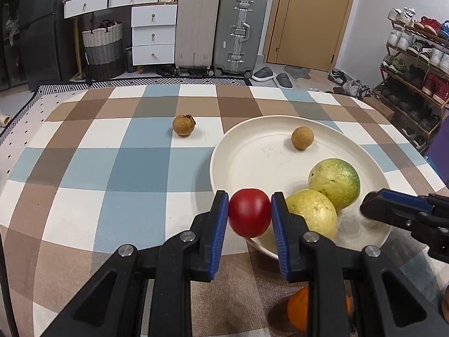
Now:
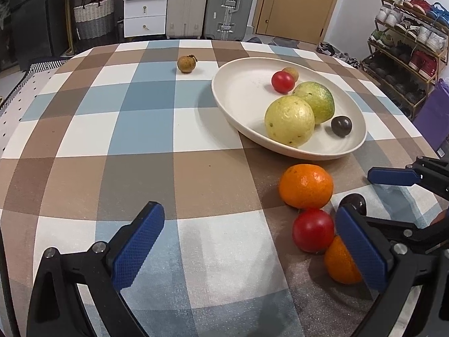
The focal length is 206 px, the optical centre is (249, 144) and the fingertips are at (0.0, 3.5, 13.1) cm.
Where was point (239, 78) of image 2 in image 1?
[246, 145]
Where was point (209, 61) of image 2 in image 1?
[212, 117]
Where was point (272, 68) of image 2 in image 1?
[284, 128]
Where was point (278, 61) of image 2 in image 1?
[291, 119]
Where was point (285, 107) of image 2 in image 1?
[302, 215]
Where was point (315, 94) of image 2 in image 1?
[338, 181]
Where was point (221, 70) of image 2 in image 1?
[224, 139]
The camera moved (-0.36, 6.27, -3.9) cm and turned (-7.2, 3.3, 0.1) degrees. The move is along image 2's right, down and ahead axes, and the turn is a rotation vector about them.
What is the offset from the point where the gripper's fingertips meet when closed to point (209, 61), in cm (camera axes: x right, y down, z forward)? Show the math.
Match in image 1: (212, 117)
Lens distortion: too large to triangulate
Depth ≈ 31.7 cm
Right of the camera ≈ -6.6 cm
Down from the camera ≈ -13.7 cm
Offset = (right, down, depth) - fingertips = (-6.6, -13.7, 31.7) - (0.0, 3.5, 13.1) = (-6.6, -17.2, 18.6) cm
Is that point where the fingertips would close? no
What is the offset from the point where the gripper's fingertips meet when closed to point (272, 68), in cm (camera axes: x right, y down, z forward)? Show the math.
Match in image 1: (284, 128)
Lens distortion: too large to triangulate
Depth ≈ 30.4 cm
Right of the camera ≈ 3.6 cm
Down from the camera ≈ -11.7 cm
Offset = (right, down, depth) - fingertips = (3.6, -11.7, 30.4) - (0.0, 3.5, 13.1) = (3.6, -15.2, 17.3) cm
Is that point where the fingertips would close? no
